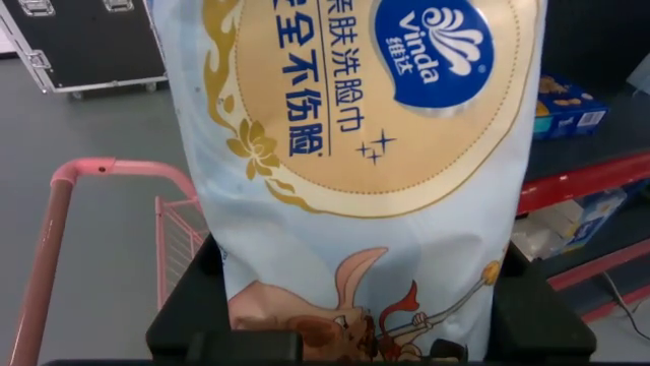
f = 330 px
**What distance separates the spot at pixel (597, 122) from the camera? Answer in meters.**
Around 0.52 meters.

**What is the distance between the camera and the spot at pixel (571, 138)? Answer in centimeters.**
The camera is 53 centimeters from the spot at pixel (571, 138).

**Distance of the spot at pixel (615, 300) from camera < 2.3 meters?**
Yes.

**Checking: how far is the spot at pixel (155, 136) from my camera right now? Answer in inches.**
79 inches or so.

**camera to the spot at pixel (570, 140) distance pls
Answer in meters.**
The spot at pixel (570, 140) sits about 0.52 meters away.

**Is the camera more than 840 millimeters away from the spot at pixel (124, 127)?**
Yes.

